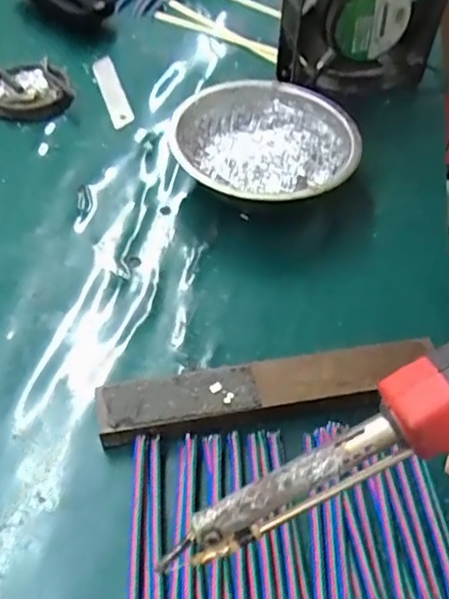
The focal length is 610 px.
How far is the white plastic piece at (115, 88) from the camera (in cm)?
51.3
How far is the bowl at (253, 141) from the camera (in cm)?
42.9
